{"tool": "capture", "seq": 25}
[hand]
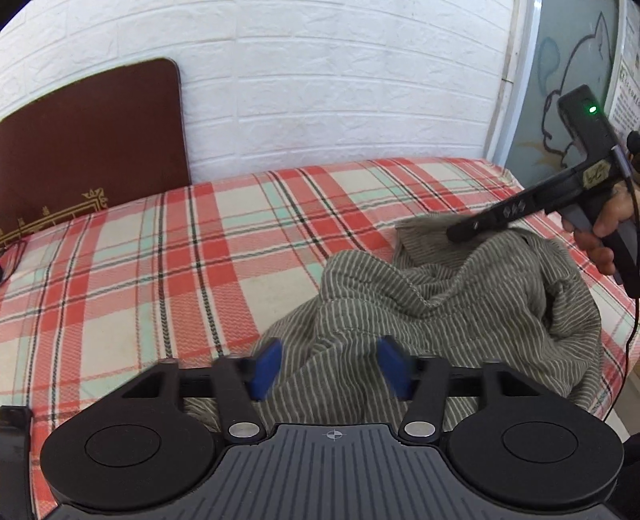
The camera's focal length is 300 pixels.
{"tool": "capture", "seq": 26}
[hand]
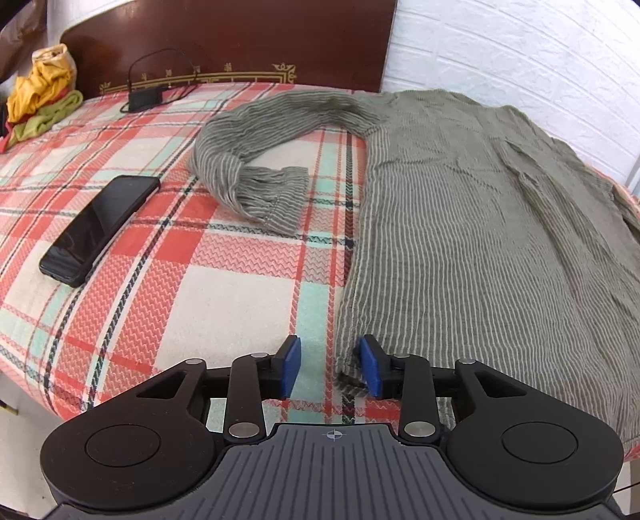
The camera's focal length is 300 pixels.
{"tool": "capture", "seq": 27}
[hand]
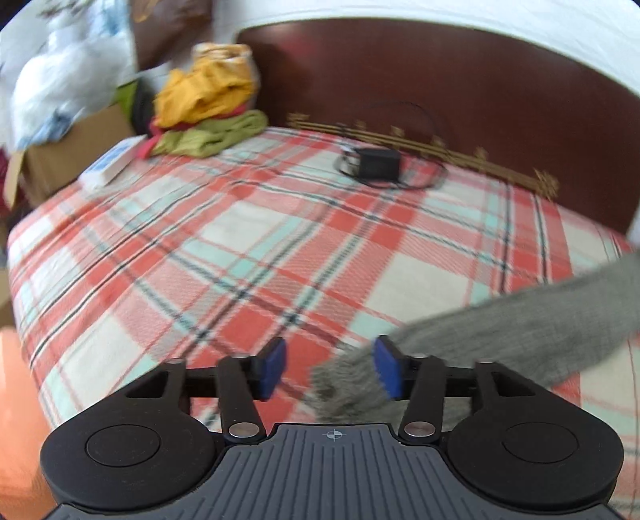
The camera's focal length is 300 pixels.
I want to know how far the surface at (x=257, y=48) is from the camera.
49.6 cm
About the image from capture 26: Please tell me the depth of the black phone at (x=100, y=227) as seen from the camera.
21.4 cm
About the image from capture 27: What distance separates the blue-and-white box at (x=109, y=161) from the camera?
45.7 cm
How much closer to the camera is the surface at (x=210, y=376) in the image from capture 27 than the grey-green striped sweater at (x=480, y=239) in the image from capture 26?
15.2 cm
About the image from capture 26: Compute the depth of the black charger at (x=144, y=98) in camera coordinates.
41.8 cm
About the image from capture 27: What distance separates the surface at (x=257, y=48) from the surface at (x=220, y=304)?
56.5 cm
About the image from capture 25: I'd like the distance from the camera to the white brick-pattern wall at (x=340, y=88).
50.7 cm
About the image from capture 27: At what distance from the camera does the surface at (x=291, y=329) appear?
22.4 cm
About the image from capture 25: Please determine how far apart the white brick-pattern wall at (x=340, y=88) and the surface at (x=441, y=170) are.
27.1 cm
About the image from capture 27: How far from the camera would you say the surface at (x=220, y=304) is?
24.1 cm
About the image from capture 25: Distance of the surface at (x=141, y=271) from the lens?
32.5 cm
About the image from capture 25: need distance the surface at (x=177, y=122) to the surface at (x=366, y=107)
37.1 cm
